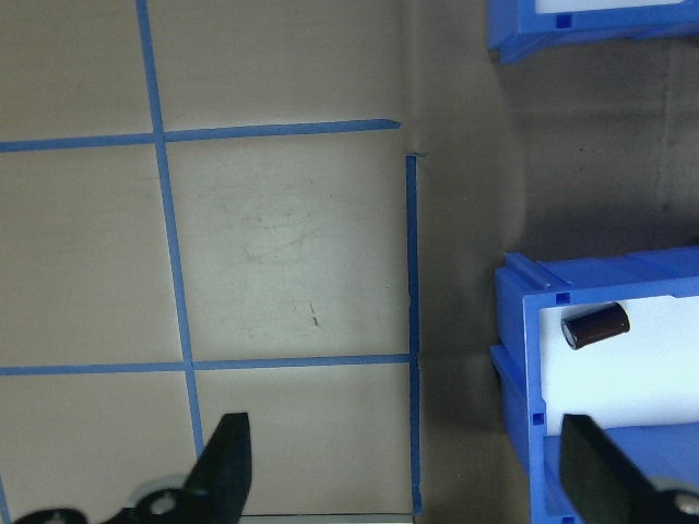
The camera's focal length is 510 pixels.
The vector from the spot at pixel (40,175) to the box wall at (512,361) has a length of 49 cm.
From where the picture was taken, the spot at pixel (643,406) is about 50 cm away.
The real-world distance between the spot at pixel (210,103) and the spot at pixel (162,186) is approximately 9 cm.
